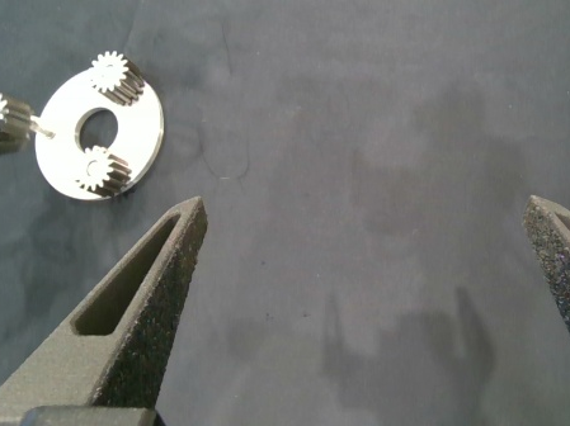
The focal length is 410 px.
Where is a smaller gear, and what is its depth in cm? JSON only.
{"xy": [4, 116], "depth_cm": 33.1}
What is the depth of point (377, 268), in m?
0.345
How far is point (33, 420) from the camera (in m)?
0.063
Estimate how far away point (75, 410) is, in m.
0.064
